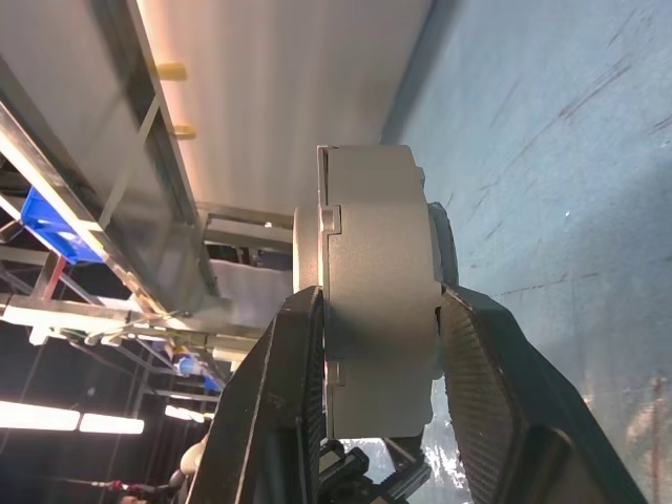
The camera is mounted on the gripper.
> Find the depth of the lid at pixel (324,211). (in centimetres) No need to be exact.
The camera is 10 cm from the lid at pixel (324,211).
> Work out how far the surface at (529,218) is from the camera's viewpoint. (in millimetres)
About 253 mm from the camera.
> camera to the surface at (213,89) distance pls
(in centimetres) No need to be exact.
The surface at (213,89) sits about 78 cm away.
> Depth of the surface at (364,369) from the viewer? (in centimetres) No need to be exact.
10 cm.
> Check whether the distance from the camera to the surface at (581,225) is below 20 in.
yep
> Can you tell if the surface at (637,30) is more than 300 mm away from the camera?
nope
